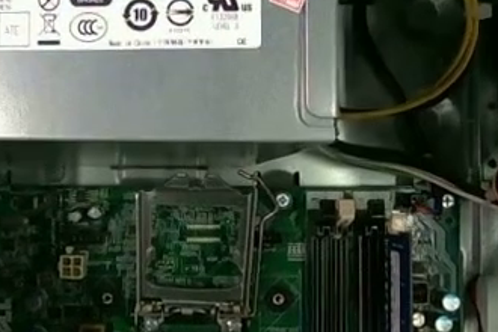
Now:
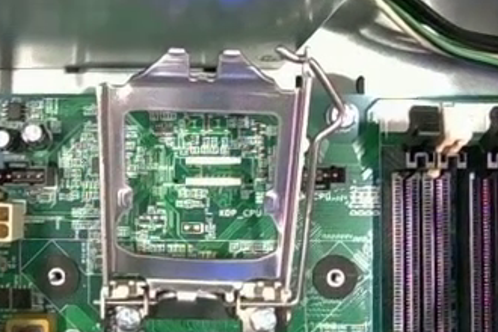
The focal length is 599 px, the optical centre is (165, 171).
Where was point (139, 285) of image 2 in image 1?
[158, 304]
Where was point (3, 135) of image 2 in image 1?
[77, 214]
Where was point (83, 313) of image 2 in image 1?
[124, 321]
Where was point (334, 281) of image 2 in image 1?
[277, 301]
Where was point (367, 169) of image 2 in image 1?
[298, 232]
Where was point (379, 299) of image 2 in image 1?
[305, 312]
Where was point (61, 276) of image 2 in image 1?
[110, 298]
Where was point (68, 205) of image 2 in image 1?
[114, 254]
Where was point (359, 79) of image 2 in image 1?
[296, 173]
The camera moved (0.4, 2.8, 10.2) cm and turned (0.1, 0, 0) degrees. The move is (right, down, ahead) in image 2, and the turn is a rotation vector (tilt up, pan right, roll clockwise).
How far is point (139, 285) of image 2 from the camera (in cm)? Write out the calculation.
Same point in image 1: (158, 304)
Lens distortion: small
Without the rotation = (158, 304) rotated by (-0.1, 0, 0) degrees = (158, 305)
Disparity in y = 305 − 285 = 20 px
Pixels from centre = 305 − 171 = 134 px
Depth = (focal length × move down − pixels from centre × move ahead) ÷ disparity = (599 × 2.8 − 134 × 10.2) ÷ 20 = (1677.2 − 1366.8) ÷ 20 = 310.4 ÷ 20 = 15.5 cm
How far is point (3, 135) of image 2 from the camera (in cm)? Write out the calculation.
Same point in image 1: (77, 214)
Lens distortion: small
Without the rotation = (77, 214) rotated by (-0.1, 0, 0) degrees = (77, 215)
Disparity in y = 215 − 135 = 80 px
Pixels from centre = 215 − 171 = 44 px
Depth = (focal length × move down − pixels from centre × move ahead) ÷ disparity = (599 × 2.8 − 44 × 10.2) ÷ 80 = (1677.2 − 448.8) ÷ 80 = 1228.4 ÷ 80 = 15.4 cm
